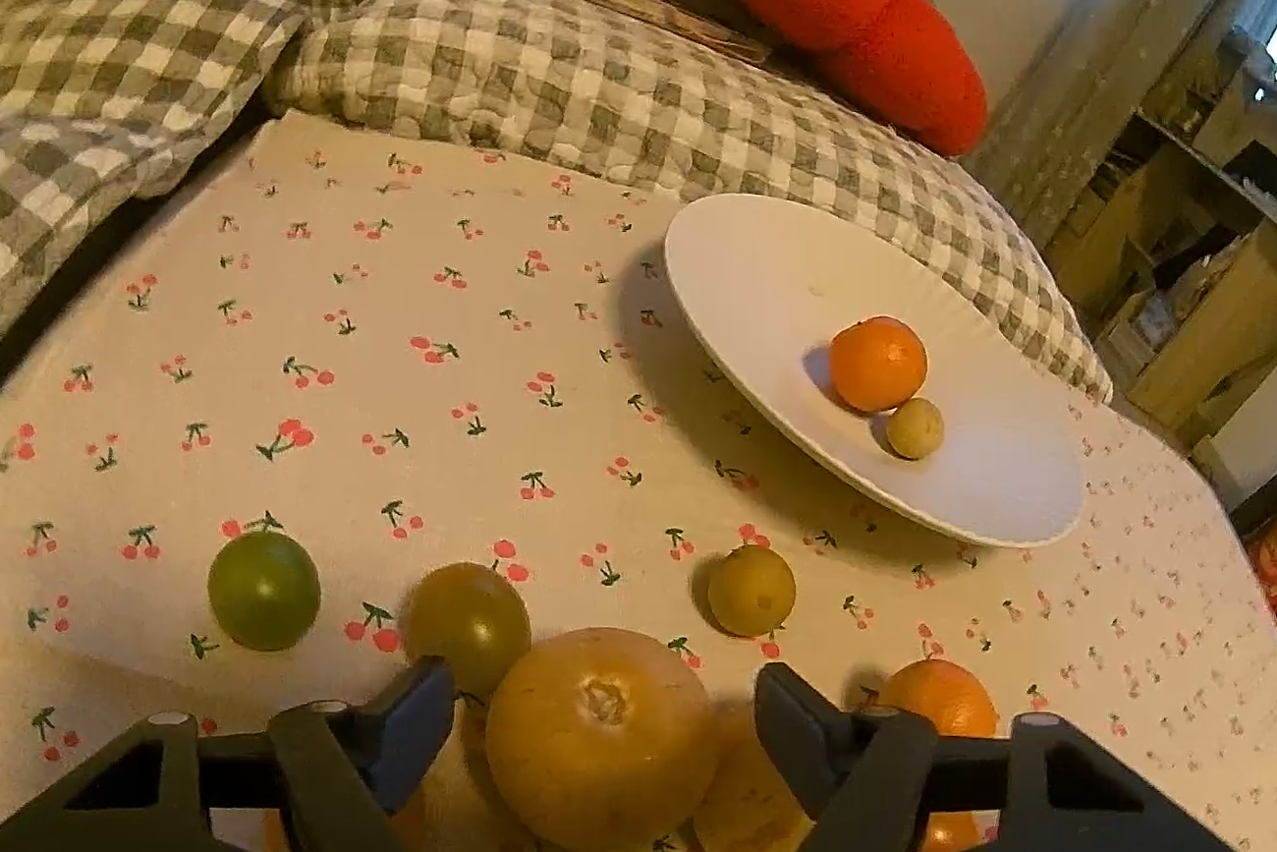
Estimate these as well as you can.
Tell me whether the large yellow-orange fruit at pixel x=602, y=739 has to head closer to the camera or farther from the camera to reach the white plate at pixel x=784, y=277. Farther.
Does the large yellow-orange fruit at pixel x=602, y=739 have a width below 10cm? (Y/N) Y.
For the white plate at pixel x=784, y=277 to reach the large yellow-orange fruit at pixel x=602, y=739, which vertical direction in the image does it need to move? Down.
